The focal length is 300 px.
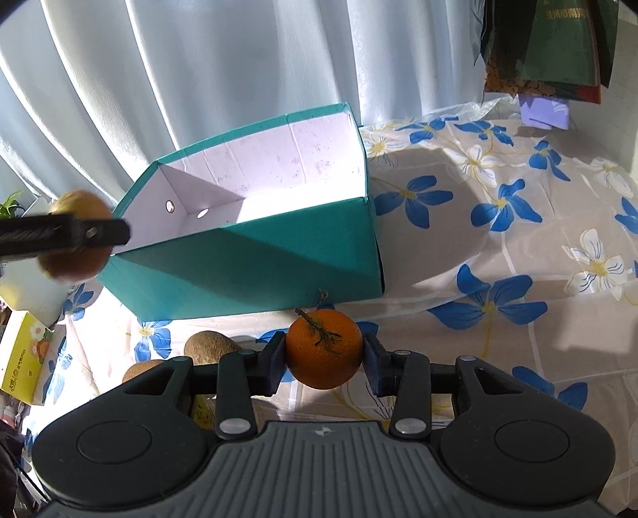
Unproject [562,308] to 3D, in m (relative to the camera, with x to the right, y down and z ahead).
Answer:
(0.213, 0.036, 0.200)

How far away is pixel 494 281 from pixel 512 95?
276mm

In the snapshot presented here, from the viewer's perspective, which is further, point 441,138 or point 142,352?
point 441,138

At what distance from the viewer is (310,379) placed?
11.8cm

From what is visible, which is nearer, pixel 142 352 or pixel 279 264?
pixel 279 264

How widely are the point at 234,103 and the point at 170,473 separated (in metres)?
0.529

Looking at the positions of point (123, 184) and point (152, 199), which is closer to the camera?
point (152, 199)

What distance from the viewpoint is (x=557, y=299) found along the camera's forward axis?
0.679 feet

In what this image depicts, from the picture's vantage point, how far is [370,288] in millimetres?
250

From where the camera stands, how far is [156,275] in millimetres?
237

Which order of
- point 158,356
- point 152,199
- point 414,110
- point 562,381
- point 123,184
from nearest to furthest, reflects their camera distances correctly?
point 562,381 → point 158,356 → point 152,199 → point 414,110 → point 123,184

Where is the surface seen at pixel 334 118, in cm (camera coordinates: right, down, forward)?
(1.4, -18.2, 33.1)

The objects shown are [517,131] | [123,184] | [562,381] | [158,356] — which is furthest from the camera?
[123,184]

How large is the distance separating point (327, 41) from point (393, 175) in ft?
0.848

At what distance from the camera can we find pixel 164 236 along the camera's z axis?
0.383m

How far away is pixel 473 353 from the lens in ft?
0.669

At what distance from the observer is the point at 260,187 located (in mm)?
409

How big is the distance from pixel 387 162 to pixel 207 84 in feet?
1.058

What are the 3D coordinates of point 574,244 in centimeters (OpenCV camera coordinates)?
(27.2, -2.6, 23.5)

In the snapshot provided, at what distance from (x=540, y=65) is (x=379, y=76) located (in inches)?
11.20

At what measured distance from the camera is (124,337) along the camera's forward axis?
299 mm

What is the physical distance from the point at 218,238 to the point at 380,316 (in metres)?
0.145

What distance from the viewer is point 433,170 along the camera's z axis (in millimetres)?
367
